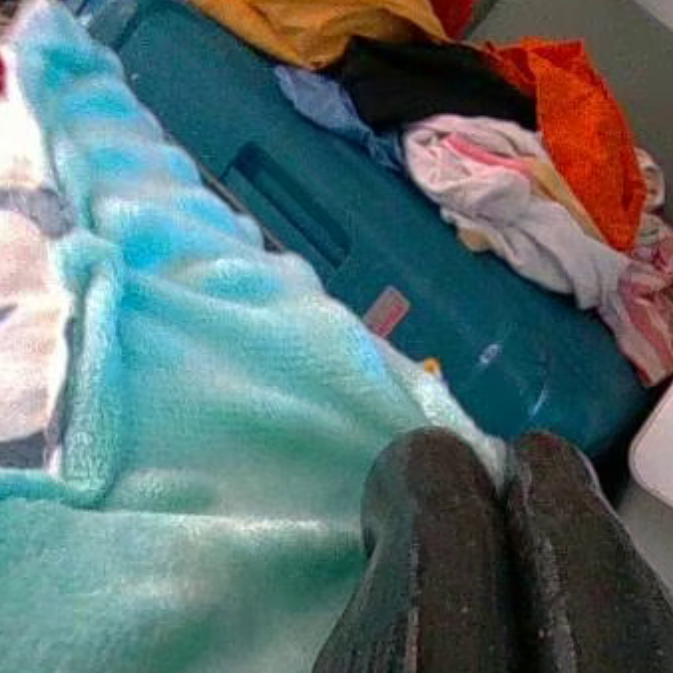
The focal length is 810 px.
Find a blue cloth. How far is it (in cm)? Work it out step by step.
Position in the image: (319, 98)
Edge pixels: (276, 71), (400, 150)
Size in the image = √((400 − 276)² + (150 − 71)²) = 147 px
Actual size ≈ 13.1 cm
Distance from the camera = focal length × actual size ÷ size in the image = 810 × 13.1 ÷ 147 = 72.2 cm
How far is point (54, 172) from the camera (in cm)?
14.5
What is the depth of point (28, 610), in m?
0.08
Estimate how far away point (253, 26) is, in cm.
74.3
